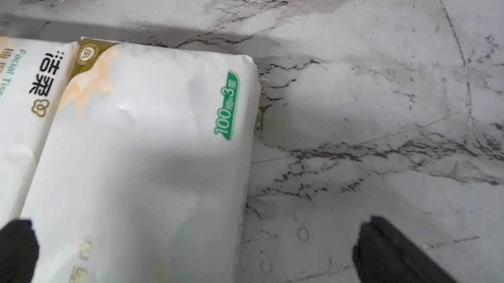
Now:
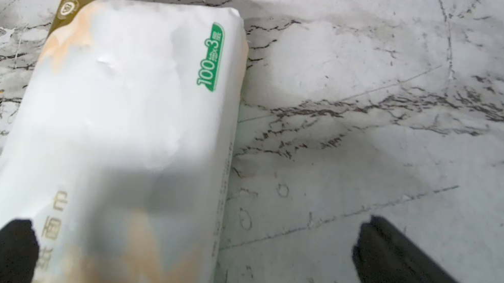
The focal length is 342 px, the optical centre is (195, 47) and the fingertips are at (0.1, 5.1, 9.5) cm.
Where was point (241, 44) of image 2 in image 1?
[256, 91]
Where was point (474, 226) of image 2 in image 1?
[494, 279]
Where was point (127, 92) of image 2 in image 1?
[148, 141]
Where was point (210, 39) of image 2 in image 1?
[226, 88]
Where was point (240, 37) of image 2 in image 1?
[254, 84]
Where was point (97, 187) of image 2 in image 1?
[121, 236]
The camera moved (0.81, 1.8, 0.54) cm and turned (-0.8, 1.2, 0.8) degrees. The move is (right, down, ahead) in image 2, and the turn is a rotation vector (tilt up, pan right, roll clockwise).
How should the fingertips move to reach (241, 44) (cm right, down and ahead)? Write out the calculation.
In image 1: (256, 91)
Lens distortion: small, but non-square pixels can throw off triangulation
Estimated depth ≈ 15.2 cm
Right of the camera = (x - centre x) × depth / focal length = (241 - 195) × 15.2 / 342 = 2.0 cm
Down from the camera = (y - centre y) × depth / focal length = (44 - 47) × 15.2 / 342 = -0.1 cm
From the fingertips = (right, down, depth) - fingertips = (2.0, -0.1, 15.2) - (0.1, 5.1, 9.5) = (1.9, -5.2, 5.7) cm
Between the fingers? no
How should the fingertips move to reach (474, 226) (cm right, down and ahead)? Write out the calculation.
In image 1: (494, 279)
Lens distortion: small, but non-square pixels can throw off triangulation
Estimated depth ≈ 14.6 cm
Right of the camera ≈ 11.9 cm
Down from the camera ≈ 7.1 cm
From the fingertips = (right, down, depth) - fingertips = (11.9, 7.1, 14.6) - (0.1, 5.1, 9.5) = (11.8, 2.0, 5.1) cm
Between the fingers? no
